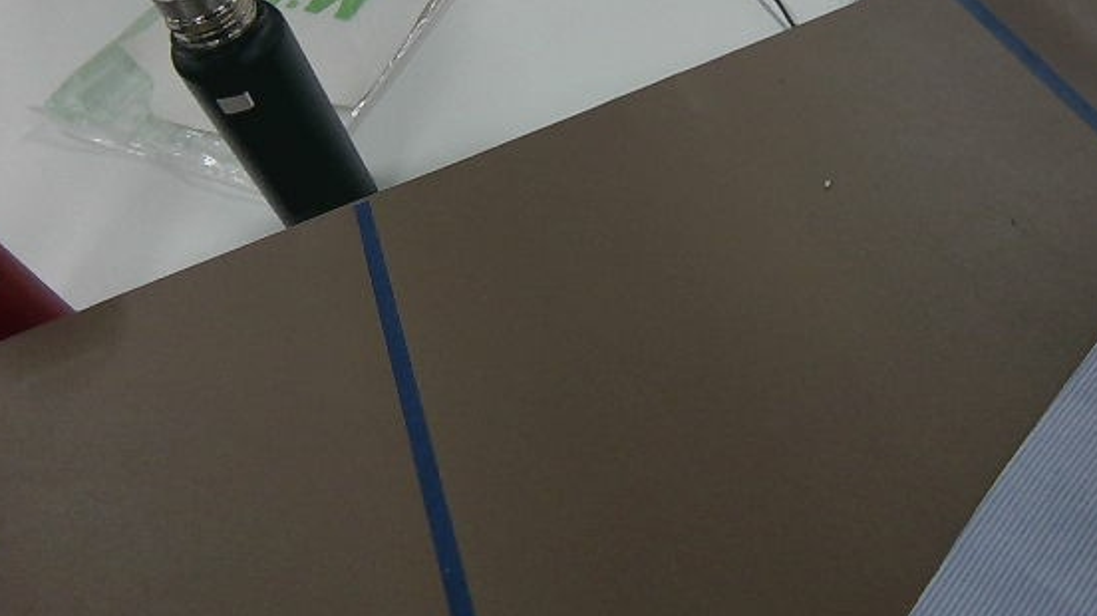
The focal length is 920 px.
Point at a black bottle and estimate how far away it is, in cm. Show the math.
Position in the image: (241, 60)
Endpoints: (208, 110), (305, 56)
Span in pixels = √((305 − 208)² + (110 − 56)²) = 111 px
Real span ≈ 6.6 cm
Distance = focal length × real span / span in pixels = 920 × 6.6 / 111 = 54.7 cm
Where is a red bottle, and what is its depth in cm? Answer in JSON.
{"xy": [14, 301], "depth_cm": 57.0}
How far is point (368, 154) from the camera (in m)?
0.738
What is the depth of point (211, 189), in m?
0.734
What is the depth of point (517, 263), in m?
0.517
